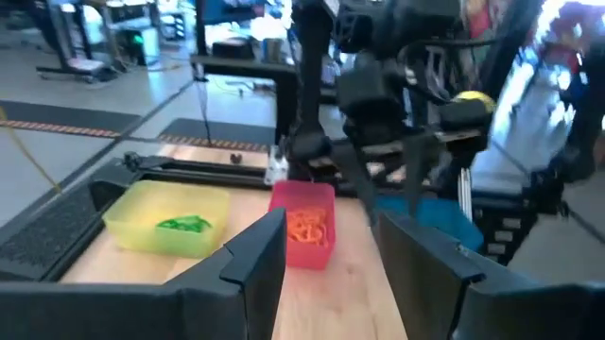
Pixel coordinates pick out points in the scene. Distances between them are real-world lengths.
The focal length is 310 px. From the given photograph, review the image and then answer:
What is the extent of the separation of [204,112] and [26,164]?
146.5 cm

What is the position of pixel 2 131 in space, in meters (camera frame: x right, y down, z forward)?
(-2.582, -0.353, 2.588)

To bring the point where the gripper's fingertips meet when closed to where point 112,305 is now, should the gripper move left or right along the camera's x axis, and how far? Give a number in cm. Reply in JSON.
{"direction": "left", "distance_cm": 3.2}

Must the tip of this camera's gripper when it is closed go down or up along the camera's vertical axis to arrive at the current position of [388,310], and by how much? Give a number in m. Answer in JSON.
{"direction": "down", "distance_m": 0.196}

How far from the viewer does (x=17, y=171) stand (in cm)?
214.4

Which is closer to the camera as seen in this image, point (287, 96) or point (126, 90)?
point (287, 96)

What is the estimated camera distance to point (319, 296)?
0.488 m

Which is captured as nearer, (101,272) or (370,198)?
(370,198)

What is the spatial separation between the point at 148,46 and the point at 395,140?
5141mm

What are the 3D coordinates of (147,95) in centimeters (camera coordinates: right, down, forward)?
(-182.2, -89.7, 353.0)

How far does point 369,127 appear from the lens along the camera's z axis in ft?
0.960

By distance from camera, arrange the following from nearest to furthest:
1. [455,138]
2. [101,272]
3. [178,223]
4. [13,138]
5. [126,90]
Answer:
[455,138]
[101,272]
[178,223]
[13,138]
[126,90]

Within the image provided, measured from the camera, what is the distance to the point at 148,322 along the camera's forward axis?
3.6 cm

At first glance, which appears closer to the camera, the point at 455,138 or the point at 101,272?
the point at 455,138

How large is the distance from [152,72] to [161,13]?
961 mm

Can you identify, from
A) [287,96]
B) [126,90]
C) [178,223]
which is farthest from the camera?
[126,90]

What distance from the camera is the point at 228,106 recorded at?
134.80 inches

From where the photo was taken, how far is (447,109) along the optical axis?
0.276 meters

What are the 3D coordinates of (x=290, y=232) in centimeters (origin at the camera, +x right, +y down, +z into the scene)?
(-2.7, 11.0, 56.7)

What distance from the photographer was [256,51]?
4.446ft

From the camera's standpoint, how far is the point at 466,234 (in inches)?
22.94

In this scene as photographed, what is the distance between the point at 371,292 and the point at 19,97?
13.804 ft

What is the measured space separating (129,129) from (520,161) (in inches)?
136.48

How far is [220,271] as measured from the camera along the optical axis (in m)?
0.063

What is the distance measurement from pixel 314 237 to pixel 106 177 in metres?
0.476

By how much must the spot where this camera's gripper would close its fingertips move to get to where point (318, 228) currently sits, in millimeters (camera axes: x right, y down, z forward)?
(15, 86, 479)

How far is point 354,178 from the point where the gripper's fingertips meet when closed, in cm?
17.6
